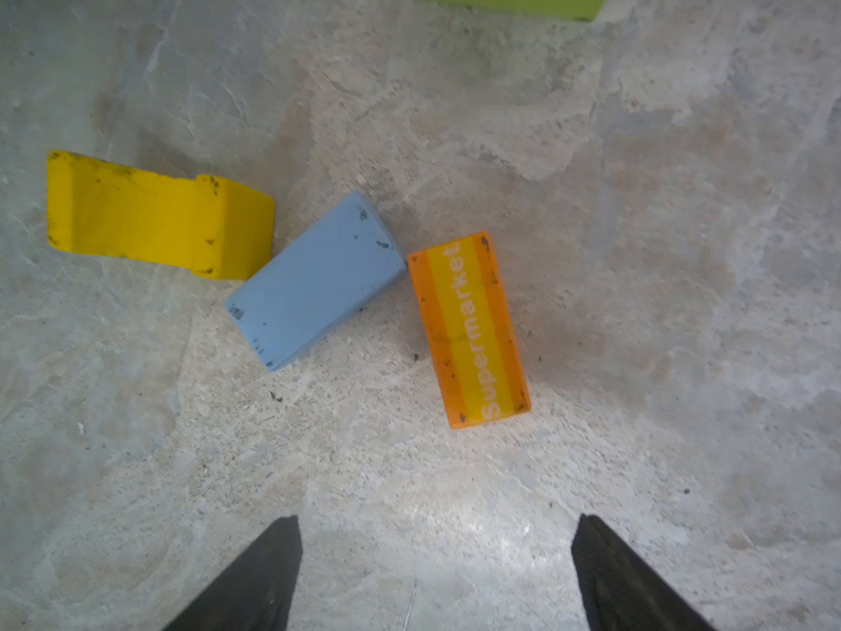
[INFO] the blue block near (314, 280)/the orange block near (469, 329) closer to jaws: The orange block.
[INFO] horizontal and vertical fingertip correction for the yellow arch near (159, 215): Left: 95 mm, up: 63 mm.
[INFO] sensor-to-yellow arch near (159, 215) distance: 128 mm.
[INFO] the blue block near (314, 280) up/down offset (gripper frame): Up: 45 mm.
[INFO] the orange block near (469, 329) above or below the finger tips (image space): Above.
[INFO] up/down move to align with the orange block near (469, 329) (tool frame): Up: 32 mm.
